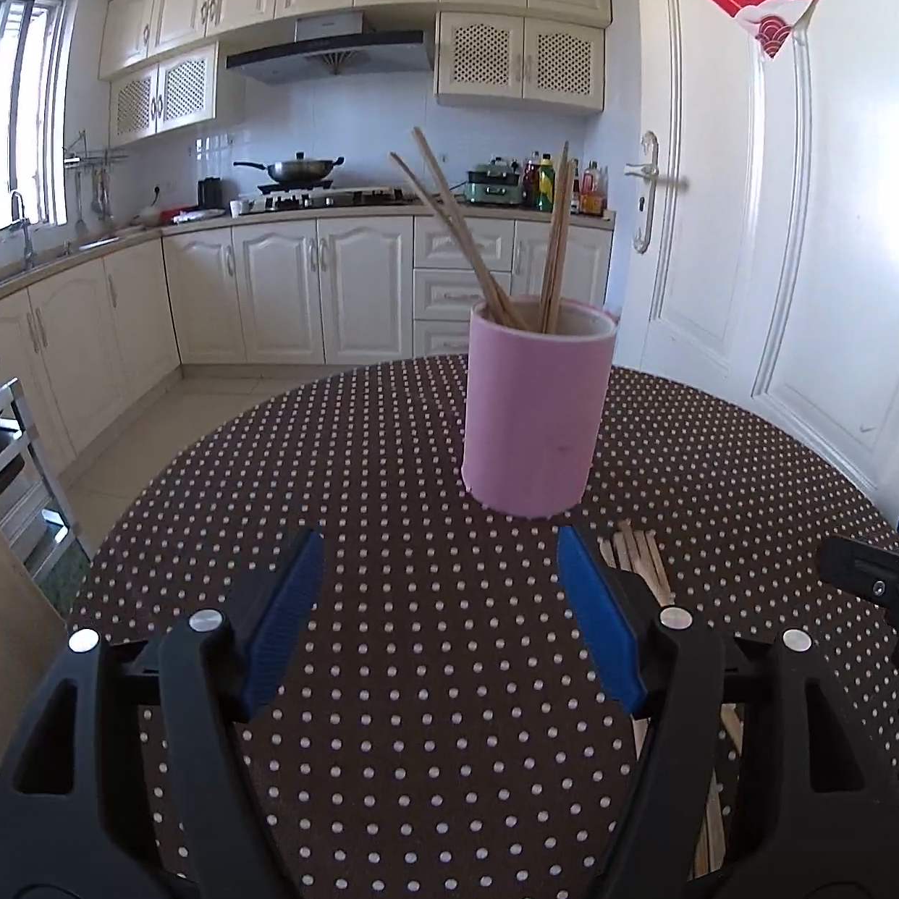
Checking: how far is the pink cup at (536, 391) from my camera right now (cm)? The pink cup at (536, 391) sits about 21.4 cm away.
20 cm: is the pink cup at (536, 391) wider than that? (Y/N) N
